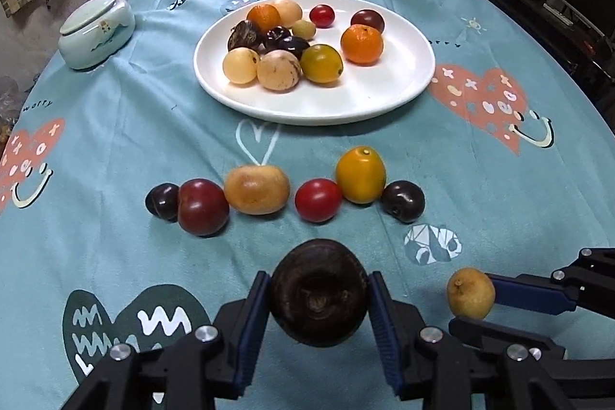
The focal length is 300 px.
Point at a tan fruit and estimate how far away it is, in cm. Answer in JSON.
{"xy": [254, 189], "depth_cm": 18.8}
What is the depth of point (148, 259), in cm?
19.2
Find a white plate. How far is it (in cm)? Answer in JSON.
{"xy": [364, 91], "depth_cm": 27.0}
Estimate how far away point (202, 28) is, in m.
0.342
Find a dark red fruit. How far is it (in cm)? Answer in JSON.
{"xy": [203, 209], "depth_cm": 18.5}
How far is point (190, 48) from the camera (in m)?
0.316
